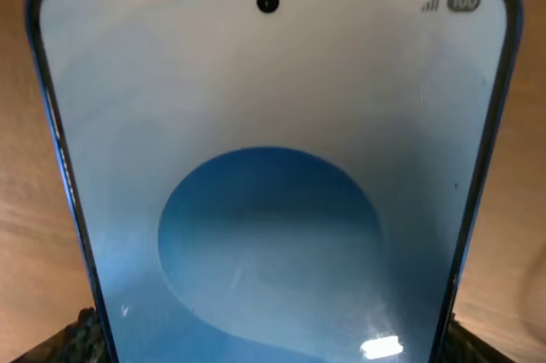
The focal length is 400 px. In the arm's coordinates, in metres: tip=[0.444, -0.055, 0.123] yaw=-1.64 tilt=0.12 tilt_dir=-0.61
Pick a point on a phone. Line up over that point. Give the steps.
Phone: at (275, 106)
Spot straight below the gripper: (276, 337)
Error right in the picture ≈ -0.001 m
Error up in the picture ≈ 0.056 m
Picture right, in the arm's axes = (cos(yaw), sin(yaw)) = (cos(-1.64), sin(-1.64)) = (-0.069, -0.998)
Picture up, in the arm's axes = (-sin(yaw), cos(yaw)) = (0.998, -0.069)
Move = error right × picture right + error up × picture up = -0.001 × (-0.069, -0.998) + 0.056 × (0.998, -0.069) = (0.056, -0.003) m
New position = tip + move = (0.444, -0.055) + (0.056, -0.003) = (0.500, -0.058) m
Distance to move = √(0.056² + (-0.003)²) = 0.056 m
Already lined up (within 0.02 m)? 0.056 ≥ 0.02, so no
